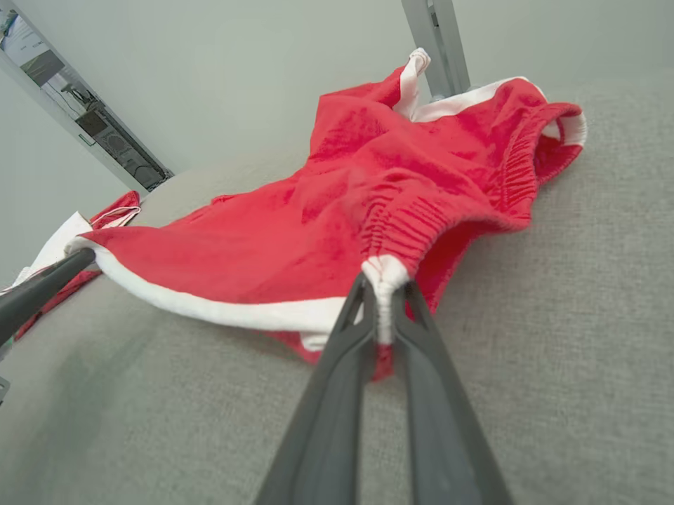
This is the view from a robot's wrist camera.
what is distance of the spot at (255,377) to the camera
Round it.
Roughly 20 centimetres
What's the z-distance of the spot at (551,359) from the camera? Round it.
Roughly 13 centimetres
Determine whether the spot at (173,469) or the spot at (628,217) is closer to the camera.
The spot at (628,217)
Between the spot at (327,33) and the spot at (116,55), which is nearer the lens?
The spot at (327,33)
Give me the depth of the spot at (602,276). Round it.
Roughly 14 centimetres
